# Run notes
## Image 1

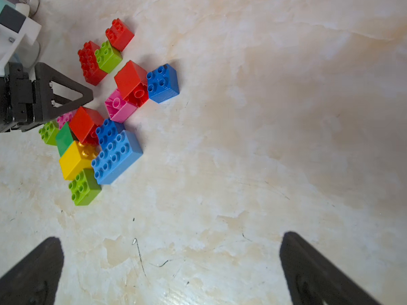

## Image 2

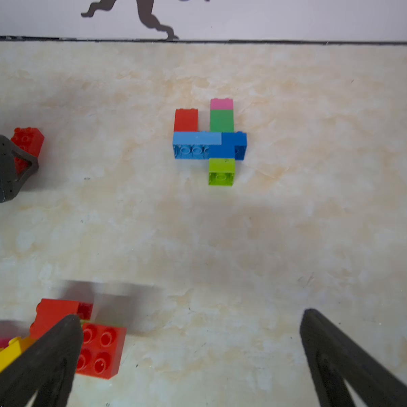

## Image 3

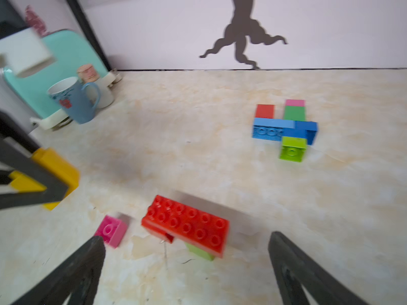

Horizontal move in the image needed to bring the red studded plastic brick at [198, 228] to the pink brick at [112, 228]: left.
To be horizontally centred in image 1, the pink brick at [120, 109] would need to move right.
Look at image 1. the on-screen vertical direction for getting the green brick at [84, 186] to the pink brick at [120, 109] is up
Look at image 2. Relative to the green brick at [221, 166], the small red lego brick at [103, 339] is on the left in the image.
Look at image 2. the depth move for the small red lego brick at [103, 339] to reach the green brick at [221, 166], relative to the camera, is farther
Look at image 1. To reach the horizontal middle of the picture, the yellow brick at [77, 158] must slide right.
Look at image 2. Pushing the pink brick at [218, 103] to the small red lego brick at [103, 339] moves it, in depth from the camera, closer
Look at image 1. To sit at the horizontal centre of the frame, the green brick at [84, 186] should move right.
